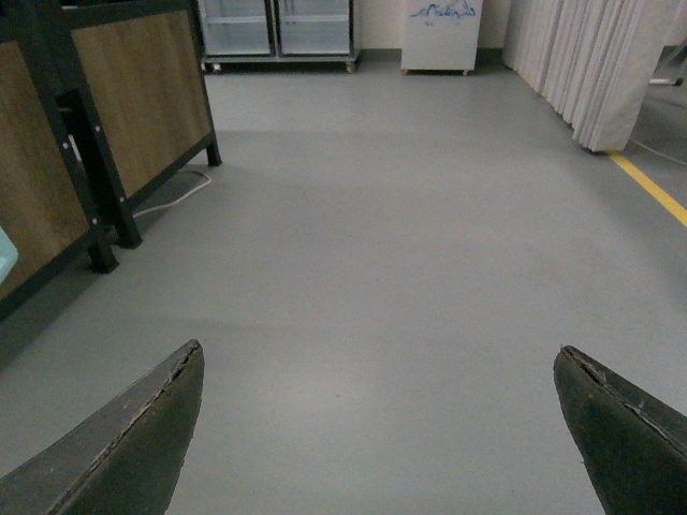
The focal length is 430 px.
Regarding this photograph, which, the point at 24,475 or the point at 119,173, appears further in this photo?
the point at 119,173

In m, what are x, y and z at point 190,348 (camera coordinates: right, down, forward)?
(-0.033, 0.019, 0.093)

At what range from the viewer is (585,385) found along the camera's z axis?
8.7 cm

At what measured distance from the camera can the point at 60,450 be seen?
0.215 ft

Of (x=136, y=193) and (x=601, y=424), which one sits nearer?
(x=601, y=424)

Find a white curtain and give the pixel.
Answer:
[580, 64]

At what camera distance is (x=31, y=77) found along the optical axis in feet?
2.963

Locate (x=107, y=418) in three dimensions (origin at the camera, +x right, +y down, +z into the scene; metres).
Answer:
(-0.040, 0.026, 0.072)

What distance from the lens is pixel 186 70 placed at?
1511 millimetres

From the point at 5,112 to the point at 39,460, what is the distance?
106.2 cm

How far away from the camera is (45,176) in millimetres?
957

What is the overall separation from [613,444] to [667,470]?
12mm

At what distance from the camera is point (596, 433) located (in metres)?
0.085

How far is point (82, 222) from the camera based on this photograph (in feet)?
3.523

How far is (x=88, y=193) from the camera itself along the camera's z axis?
1.084 metres

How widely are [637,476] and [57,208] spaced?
118.5cm

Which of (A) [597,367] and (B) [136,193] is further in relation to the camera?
(B) [136,193]
